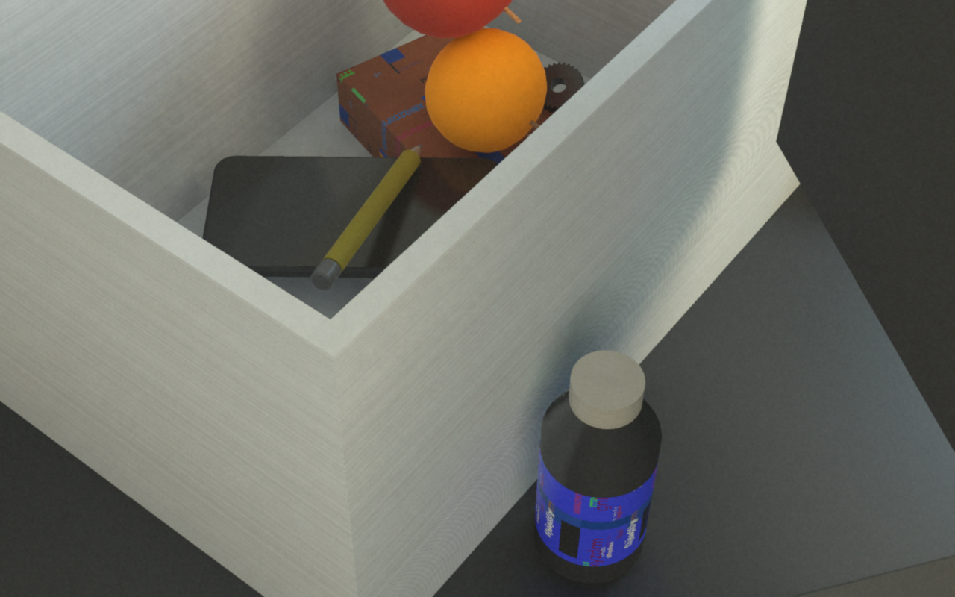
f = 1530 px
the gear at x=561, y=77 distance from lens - 82 cm
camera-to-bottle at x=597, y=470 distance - 62 cm
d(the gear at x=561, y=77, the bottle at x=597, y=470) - 28 cm
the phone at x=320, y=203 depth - 78 cm
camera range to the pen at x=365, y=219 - 74 cm
